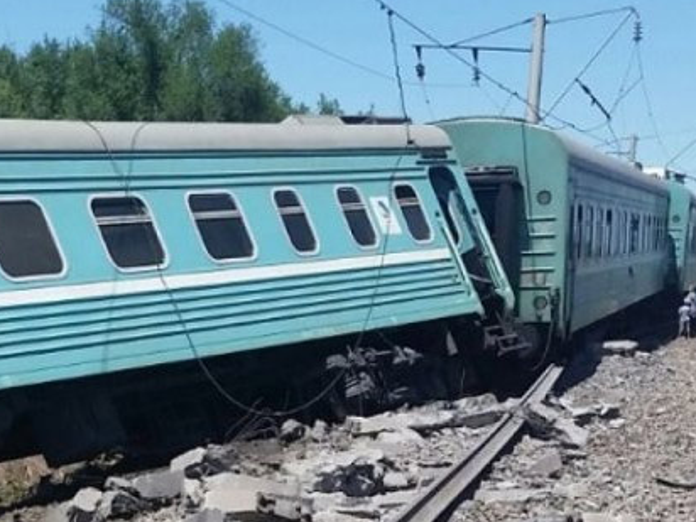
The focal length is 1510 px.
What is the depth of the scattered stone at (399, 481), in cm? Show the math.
Endpoints: (383, 482), (414, 479)
Actual size ≈ 21.5 cm
Apparent size = √((414 − 383)² + (482 − 479)²) = 31 px
Depth = focal length × actual size ÷ apparent size = 1510 × 21.5 ÷ 31 = 1047.3 cm
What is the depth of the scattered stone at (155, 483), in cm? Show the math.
Endpoints: (131, 483), (184, 479)
Actual size ≈ 34.8 cm
Apparent size = √((184 − 131)² + (483 − 479)²) = 53 px
Depth = focal length × actual size ÷ apparent size = 1510 × 34.8 ÷ 53 = 991.5 cm
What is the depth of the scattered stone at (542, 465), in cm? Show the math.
Endpoints: (527, 475), (558, 451)
Actual size ≈ 28.7 cm
Apparent size = √((558 − 527)² + (475 − 451)²) = 39 px
Depth = focal length × actual size ÷ apparent size = 1510 × 28.7 ÷ 39 = 1111.2 cm
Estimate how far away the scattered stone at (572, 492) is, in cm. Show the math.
Endpoints: (551, 492), (588, 491)
Actual size ≈ 24.6 cm
Apparent size = √((588 − 551)² + (492 − 491)²) = 37 px
Depth = focal length × actual size ÷ apparent size = 1510 × 24.6 ÷ 37 = 1003.9 cm
